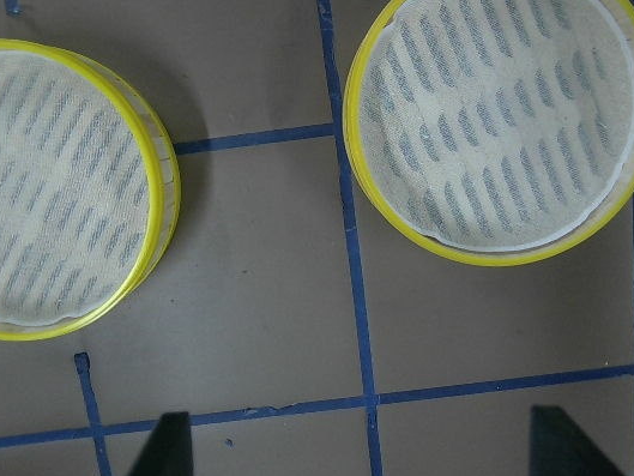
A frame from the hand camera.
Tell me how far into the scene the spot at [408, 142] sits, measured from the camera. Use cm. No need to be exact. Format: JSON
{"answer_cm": 43}

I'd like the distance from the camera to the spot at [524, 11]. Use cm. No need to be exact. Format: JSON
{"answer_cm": 40}

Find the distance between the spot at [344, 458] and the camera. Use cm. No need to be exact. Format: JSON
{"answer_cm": 51}

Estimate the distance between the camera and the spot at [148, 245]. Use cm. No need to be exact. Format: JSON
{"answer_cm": 40}

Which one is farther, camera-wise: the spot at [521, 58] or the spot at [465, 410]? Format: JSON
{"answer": "spot at [465, 410]"}

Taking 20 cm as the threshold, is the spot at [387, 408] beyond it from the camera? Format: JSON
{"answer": true}

